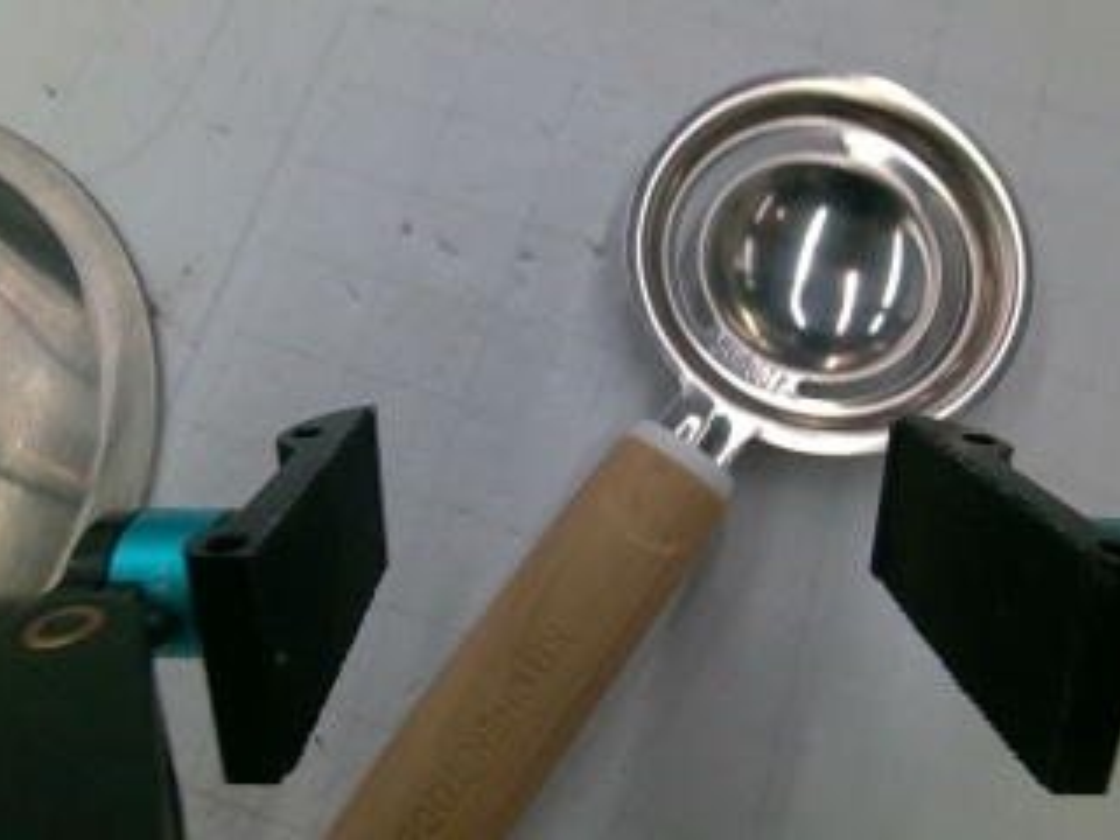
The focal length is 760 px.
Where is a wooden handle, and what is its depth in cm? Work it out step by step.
Location: (477, 747)
Endpoints: (481, 620), (595, 701)
Apparent span = √((595 - 481)² + (701 - 620)²) = 140 px
True span ≈ 2.2 cm
Depth = focal length × true span / apparent span = 760 × 2.2 / 140 = 11.9 cm
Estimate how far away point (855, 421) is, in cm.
13.9
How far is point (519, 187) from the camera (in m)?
0.160
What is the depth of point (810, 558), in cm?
14.0
